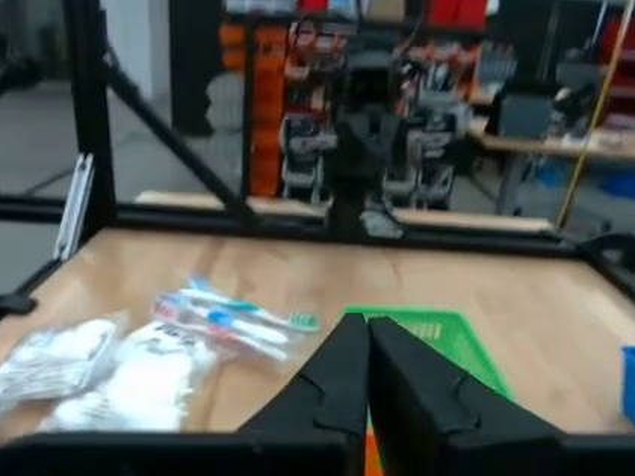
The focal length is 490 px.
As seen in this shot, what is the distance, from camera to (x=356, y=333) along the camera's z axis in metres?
0.092

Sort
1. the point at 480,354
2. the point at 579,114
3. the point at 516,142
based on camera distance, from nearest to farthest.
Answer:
the point at 480,354
the point at 516,142
the point at 579,114

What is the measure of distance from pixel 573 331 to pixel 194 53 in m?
4.188

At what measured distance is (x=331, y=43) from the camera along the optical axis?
2.442 meters

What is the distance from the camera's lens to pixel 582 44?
3921mm

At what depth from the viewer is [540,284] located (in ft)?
2.190

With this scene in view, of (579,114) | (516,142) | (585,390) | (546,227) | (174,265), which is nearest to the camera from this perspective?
(585,390)

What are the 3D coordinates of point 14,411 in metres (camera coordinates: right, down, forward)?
(-0.232, 0.133, 0.369)

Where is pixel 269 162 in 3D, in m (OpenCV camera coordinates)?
(-0.269, -0.426, 2.795)

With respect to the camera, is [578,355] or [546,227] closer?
[578,355]

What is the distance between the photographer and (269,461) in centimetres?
3.4

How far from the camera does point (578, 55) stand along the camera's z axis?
3950 mm

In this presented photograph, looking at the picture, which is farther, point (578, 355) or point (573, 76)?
point (573, 76)

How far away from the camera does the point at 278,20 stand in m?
2.461

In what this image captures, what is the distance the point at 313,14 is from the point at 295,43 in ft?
0.530

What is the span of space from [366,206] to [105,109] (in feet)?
1.301

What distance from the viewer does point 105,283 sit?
0.578m

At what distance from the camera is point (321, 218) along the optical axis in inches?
31.13

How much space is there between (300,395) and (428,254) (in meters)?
0.696

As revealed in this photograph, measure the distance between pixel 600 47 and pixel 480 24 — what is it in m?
2.389

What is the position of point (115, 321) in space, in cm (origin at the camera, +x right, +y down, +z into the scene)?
(-18.3, 7.5, 44.1)

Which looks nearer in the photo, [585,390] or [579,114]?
[585,390]

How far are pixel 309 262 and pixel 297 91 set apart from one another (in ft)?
6.788
